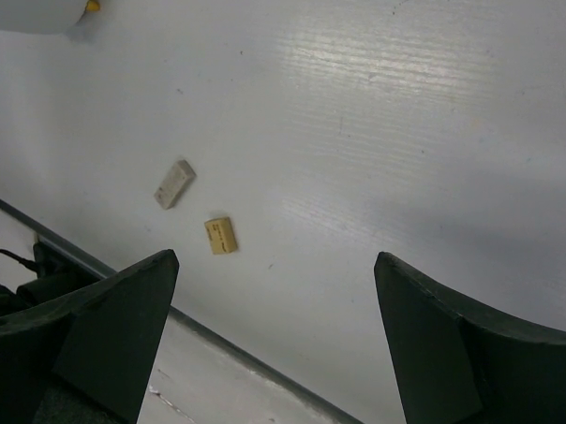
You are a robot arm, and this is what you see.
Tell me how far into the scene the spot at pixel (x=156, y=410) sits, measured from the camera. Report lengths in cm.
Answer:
It's 51.3 centimetres away.
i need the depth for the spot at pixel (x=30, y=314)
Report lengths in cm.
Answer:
Estimated at 8.4 centimetres.
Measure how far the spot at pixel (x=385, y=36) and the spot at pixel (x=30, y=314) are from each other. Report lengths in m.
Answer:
approx 0.231 metres
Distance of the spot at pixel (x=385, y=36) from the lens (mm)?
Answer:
The depth is 228 millimetres.
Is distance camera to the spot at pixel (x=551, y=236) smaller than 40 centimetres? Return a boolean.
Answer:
True
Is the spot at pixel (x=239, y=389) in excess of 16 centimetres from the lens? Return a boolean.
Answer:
True
